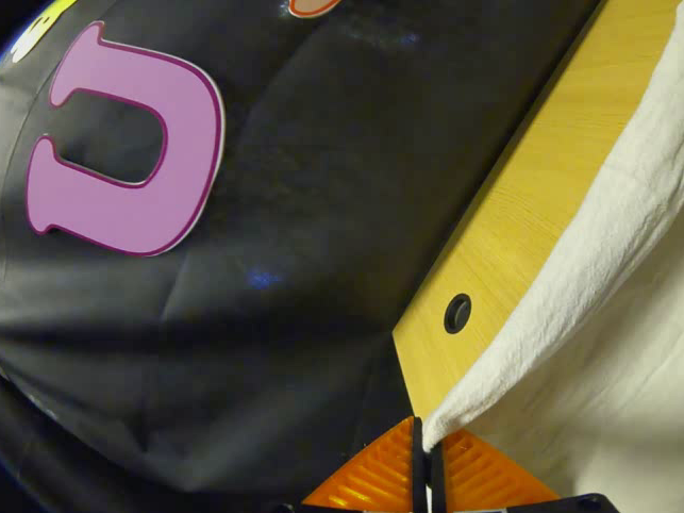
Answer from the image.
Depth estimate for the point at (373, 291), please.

49.0 cm

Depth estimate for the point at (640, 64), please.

19.4 cm

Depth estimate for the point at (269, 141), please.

37.4 cm

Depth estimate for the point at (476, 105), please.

37.7 cm

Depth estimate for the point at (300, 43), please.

32.2 cm

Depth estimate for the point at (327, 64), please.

33.9 cm

